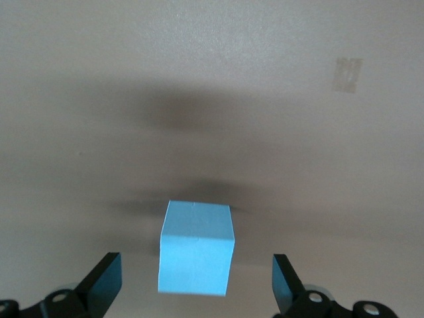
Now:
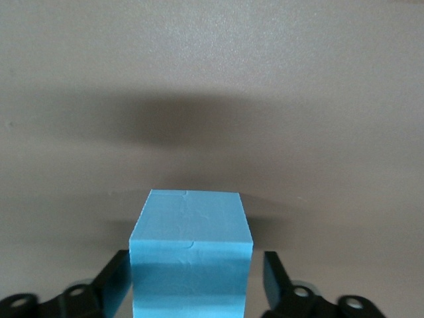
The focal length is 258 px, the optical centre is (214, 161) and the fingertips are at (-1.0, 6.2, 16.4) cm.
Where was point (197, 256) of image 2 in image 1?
[201, 248]
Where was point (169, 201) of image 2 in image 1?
[182, 209]
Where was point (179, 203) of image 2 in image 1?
[189, 211]
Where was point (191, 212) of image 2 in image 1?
[197, 218]
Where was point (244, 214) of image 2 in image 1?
[231, 221]
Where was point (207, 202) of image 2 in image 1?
[208, 210]
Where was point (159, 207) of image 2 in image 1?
[176, 213]
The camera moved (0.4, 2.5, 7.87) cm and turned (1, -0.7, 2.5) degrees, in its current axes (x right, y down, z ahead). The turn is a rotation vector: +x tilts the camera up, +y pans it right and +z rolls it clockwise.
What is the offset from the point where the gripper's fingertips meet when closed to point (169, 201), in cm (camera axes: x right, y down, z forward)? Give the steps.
Same point in image 1: (182, 209)
Lens distortion: small, but there's too little parallax to triangulate reliably
Estimated depth ≈ 16.1 cm
Right of the camera = (x - centre x) × depth / focal length = (169 - 214) × 16.1 / 258 = -2.8 cm
Down from the camera = (y - centre y) × depth / focal length = (201 - 161) × 16.1 / 258 = 2.5 cm
Offset = (right, down, depth) - fingertips = (-2.8, 2.5, 16.1) - (-1.0, 6.2, 16.4) = (-1.8, -3.7, -0.3) cm
Between the fingers? no
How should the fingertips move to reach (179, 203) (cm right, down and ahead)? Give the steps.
Same point in image 1: (189, 211)
Lens distortion: small, but there's too little parallax to triangulate reliably
Estimated depth ≈ 15.8 cm
Right of the camera = (x - centre x) × depth / focal length = (179 - 214) × 15.8 / 258 = -2.1 cm
Down from the camera = (y - centre y) × depth / focal length = (203 - 161) × 15.8 / 258 = 2.6 cm
Offset = (right, down, depth) - fingertips = (-2.1, 2.6, 15.8) - (-1.0, 6.2, 16.4) = (-1.1, -3.6, -0.6) cm
Between the fingers? no
